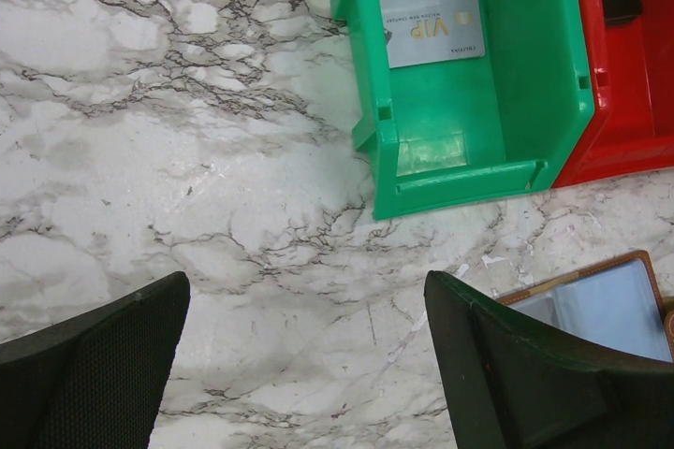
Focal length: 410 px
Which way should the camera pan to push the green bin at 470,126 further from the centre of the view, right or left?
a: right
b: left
b
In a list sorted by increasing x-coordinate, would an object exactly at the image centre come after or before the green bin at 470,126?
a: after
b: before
b
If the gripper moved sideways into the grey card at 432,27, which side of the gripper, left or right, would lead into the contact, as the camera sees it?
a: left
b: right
b
